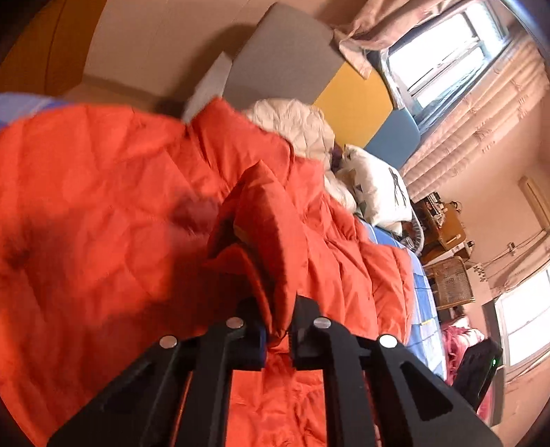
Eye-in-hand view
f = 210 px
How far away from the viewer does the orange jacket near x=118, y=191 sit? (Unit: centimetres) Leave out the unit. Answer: 14.7
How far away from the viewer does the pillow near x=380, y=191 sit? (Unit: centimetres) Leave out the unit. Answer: 77.4
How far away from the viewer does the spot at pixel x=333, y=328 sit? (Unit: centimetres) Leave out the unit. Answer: 7.4
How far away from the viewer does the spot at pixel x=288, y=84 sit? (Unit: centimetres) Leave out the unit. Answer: 75.9
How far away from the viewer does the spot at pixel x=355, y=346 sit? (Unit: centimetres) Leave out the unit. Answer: 6.4
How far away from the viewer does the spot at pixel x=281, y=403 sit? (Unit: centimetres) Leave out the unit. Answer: 13.1
